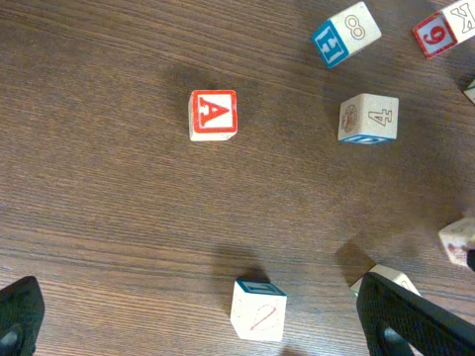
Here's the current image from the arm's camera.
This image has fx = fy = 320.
The distance from the camera to the top block at x=347, y=33 is 23.1 cm.
Getting the TCP in line with the top block at x=347, y=33 takes 10.5 cm to the right and 6.5 cm up.
